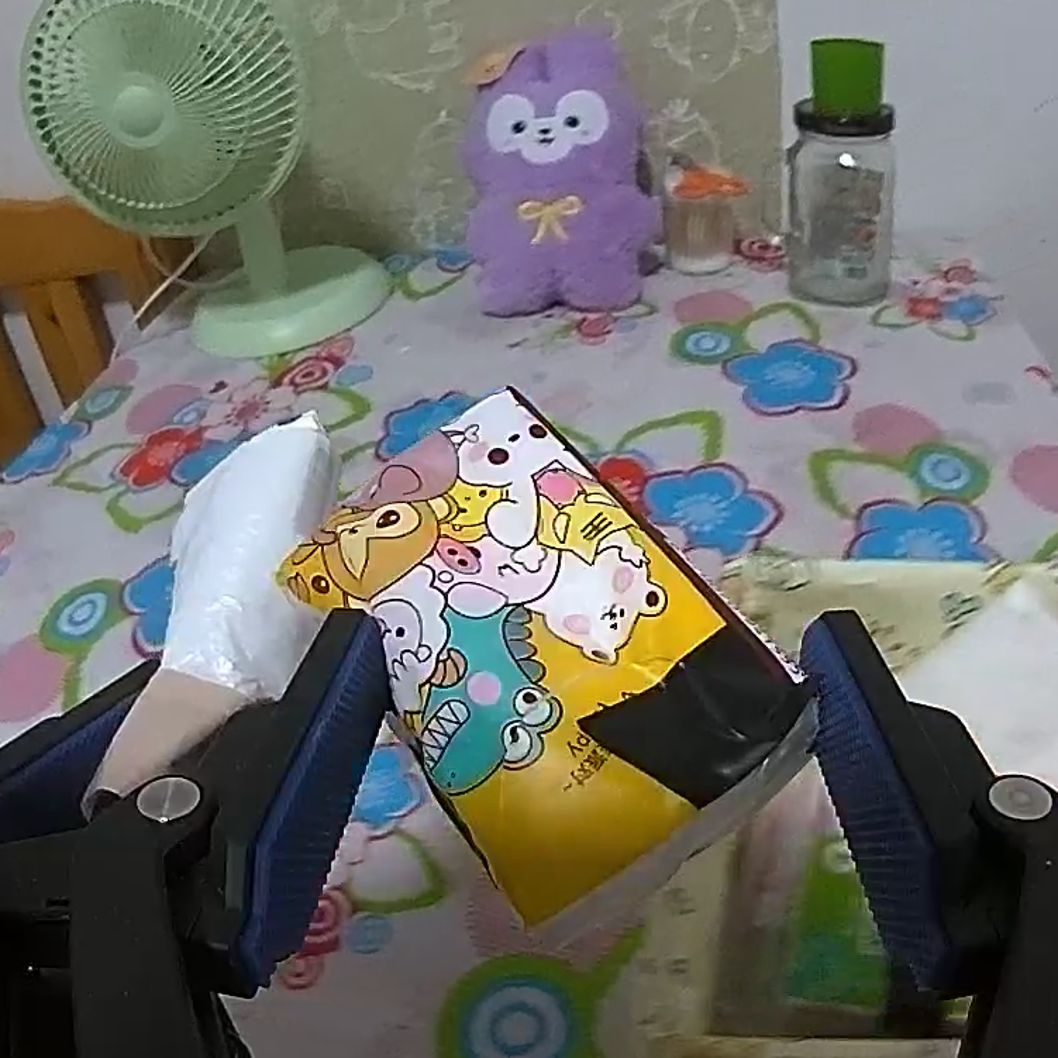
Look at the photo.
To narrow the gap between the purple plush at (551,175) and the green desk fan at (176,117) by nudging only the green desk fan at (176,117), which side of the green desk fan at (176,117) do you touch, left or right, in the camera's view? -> left
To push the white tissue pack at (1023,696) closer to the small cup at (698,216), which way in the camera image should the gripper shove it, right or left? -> left
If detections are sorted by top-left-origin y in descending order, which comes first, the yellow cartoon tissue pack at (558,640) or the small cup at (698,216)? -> the yellow cartoon tissue pack
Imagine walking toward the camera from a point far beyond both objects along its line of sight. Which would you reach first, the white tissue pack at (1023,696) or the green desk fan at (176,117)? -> the green desk fan
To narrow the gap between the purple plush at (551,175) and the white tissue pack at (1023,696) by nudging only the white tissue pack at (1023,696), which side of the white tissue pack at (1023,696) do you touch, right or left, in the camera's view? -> right
